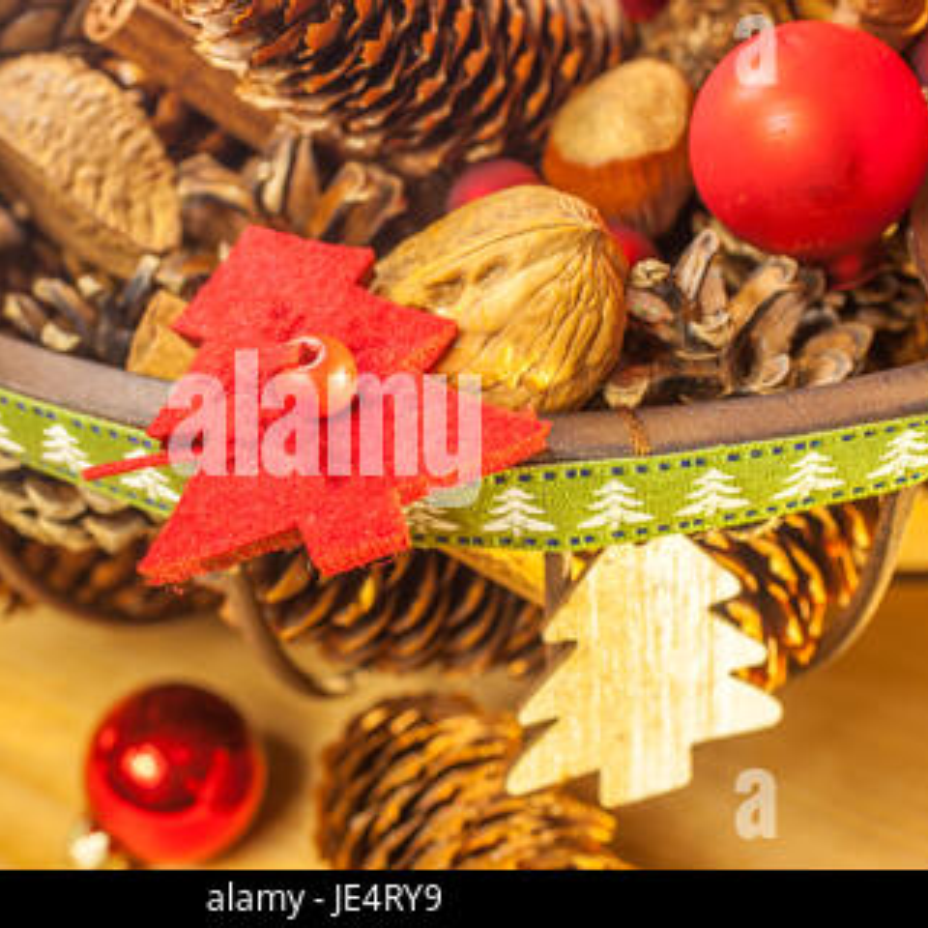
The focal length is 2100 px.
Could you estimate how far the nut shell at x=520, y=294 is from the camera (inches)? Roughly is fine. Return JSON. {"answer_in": 12}
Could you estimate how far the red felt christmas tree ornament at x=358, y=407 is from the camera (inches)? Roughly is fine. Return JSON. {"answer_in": 12}
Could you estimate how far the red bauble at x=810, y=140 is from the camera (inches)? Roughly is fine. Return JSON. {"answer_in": 13}
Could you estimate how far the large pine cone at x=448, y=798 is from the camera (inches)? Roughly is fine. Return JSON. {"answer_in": 15}
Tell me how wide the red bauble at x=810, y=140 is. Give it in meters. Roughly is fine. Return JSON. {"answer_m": 0.04}
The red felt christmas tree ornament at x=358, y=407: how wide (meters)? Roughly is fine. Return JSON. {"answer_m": 0.06}
